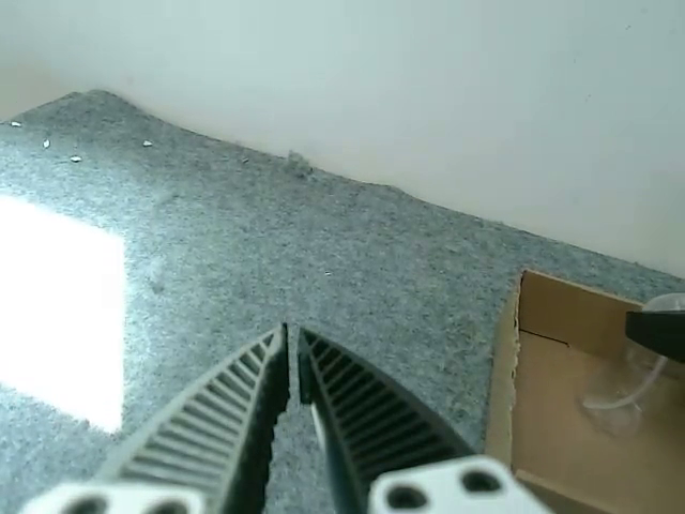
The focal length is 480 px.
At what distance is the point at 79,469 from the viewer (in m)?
0.23

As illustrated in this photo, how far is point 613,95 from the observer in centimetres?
38.3

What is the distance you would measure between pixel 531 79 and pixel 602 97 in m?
0.06

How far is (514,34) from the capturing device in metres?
0.38

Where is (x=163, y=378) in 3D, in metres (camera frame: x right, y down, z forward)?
(-0.097, 0.065, 0.264)

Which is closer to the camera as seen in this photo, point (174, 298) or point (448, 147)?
point (174, 298)

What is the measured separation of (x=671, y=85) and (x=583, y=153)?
0.258 feet

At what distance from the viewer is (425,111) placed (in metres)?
0.43

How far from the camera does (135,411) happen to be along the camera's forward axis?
25.0 centimetres

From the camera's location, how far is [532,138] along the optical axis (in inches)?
16.73

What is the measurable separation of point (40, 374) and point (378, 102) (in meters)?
0.33

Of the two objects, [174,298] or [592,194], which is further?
[592,194]

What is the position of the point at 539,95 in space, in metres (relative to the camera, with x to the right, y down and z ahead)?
(0.164, -0.136, 0.401)

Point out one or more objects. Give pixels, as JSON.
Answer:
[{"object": "box", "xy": [556, 375]}, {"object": "clear bottle", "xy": [626, 391]}]

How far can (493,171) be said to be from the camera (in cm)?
45.0

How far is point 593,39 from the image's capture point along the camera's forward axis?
1.196 feet

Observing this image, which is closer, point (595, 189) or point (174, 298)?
point (174, 298)

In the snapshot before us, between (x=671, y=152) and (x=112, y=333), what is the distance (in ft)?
1.44
